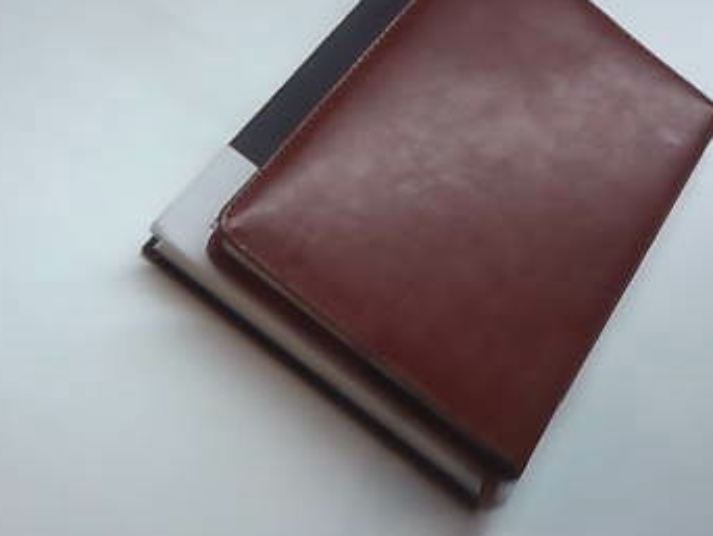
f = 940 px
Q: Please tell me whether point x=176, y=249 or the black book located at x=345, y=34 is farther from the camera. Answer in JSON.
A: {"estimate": "black book located at x=345, y=34"}
